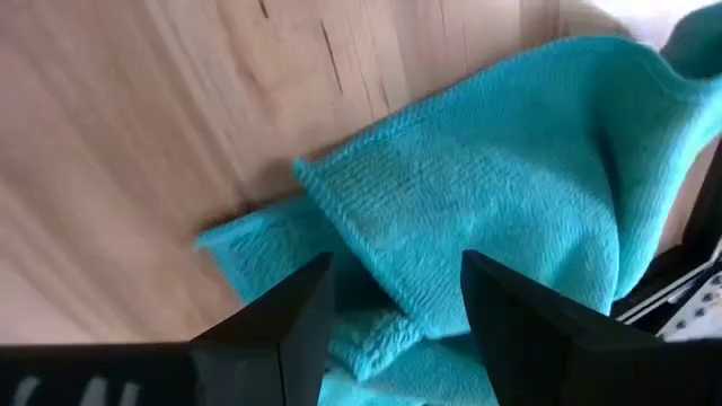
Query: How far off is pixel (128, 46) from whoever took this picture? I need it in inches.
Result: 3.3 in
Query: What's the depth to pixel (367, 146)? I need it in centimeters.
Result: 11.8 cm
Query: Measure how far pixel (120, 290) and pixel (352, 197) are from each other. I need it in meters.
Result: 0.076 m
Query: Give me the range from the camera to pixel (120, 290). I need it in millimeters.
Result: 111 mm
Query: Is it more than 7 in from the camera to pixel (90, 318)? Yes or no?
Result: no
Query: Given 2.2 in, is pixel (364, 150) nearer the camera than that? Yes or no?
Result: no
